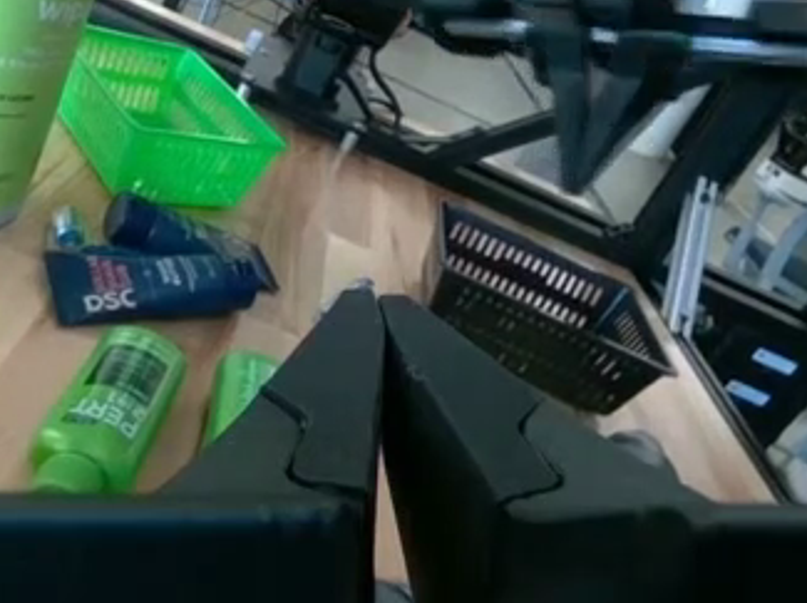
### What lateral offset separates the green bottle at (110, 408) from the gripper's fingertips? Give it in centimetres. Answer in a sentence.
The lateral move that lines the hand up with the green bottle at (110, 408) is 8.2 centimetres to the left.

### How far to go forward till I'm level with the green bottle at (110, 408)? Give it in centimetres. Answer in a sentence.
In the gripper's forward direction, the gap from the tips to the green bottle at (110, 408) measures 16.1 centimetres.

